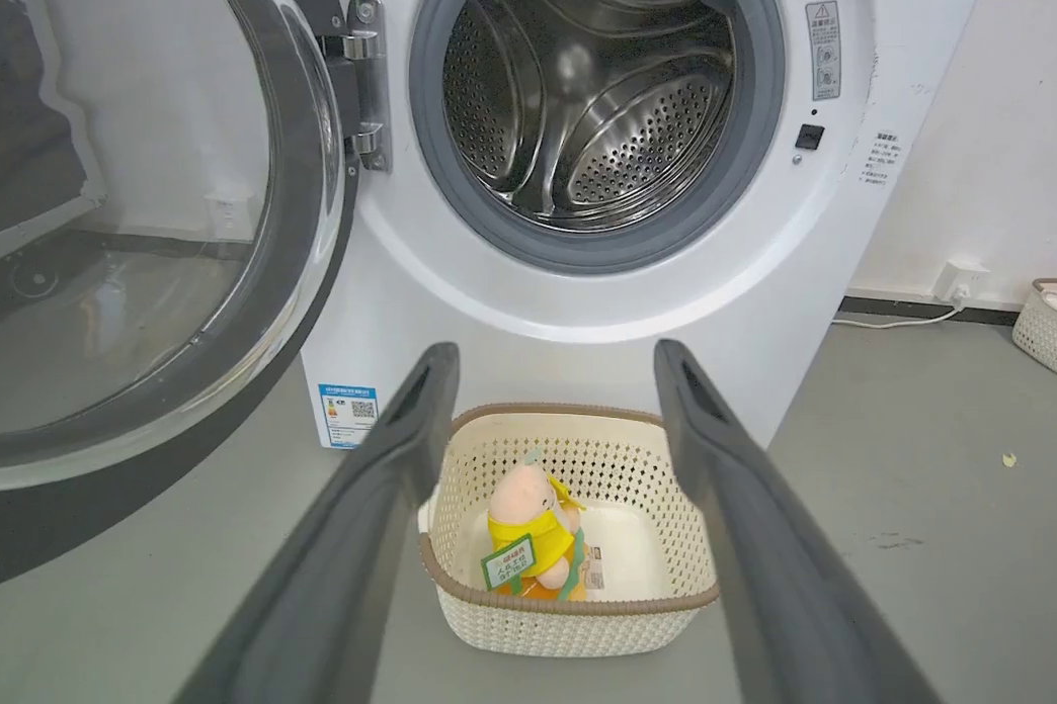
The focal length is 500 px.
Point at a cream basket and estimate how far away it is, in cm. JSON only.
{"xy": [601, 444], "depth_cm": 61.8}
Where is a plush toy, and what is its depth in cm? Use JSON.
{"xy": [535, 510], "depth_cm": 47.8}
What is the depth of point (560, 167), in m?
0.847
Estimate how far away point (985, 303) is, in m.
1.199
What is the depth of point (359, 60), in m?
0.413
